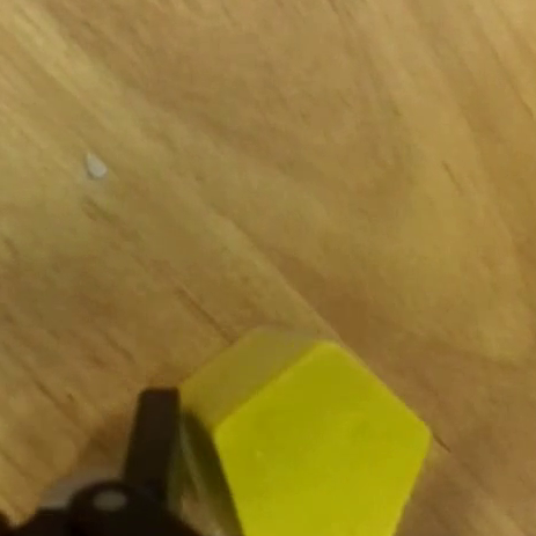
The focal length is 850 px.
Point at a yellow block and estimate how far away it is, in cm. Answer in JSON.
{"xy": [313, 439], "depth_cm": 15.1}
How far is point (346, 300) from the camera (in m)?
0.190
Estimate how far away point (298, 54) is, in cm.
18.1
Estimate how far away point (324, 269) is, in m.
0.188
